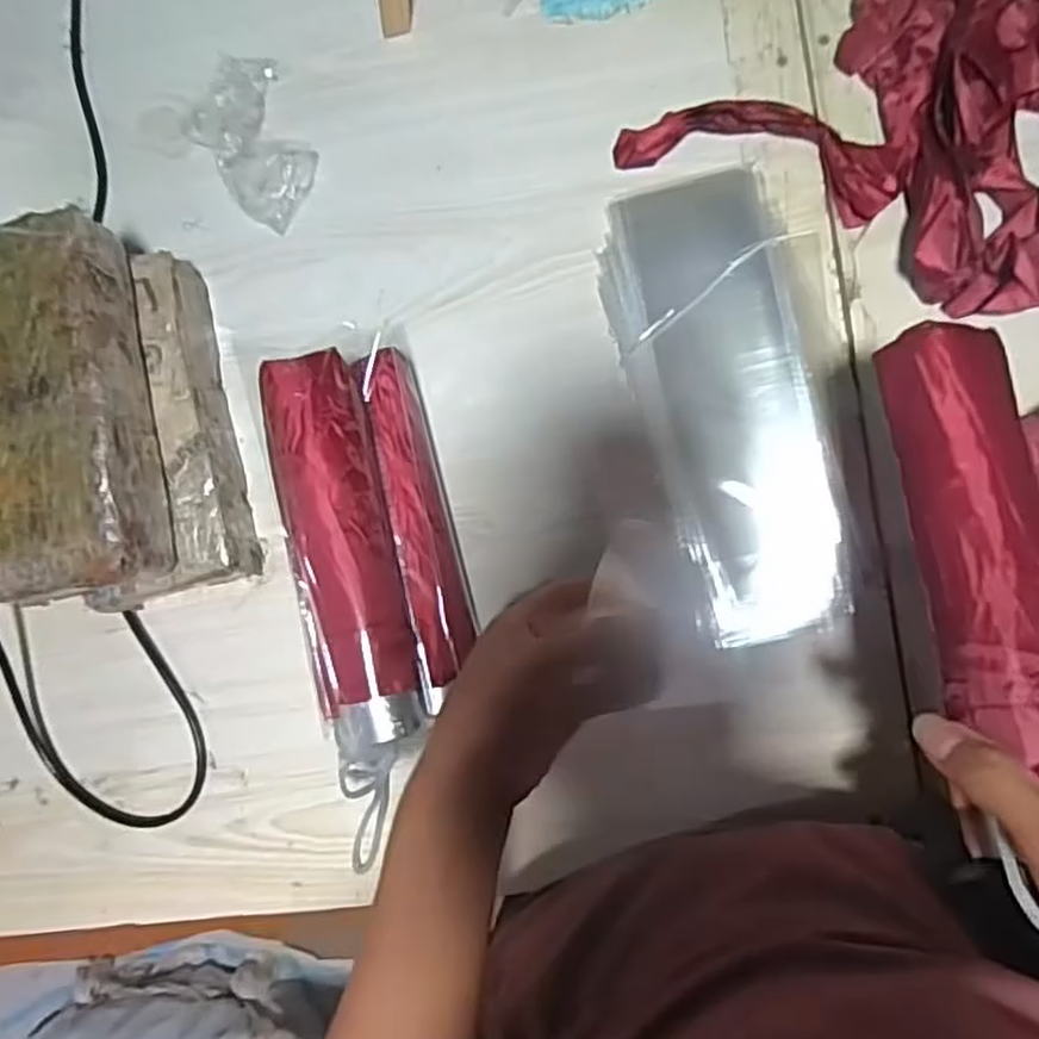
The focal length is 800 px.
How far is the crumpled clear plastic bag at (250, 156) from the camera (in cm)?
57.3
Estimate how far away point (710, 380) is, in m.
0.53
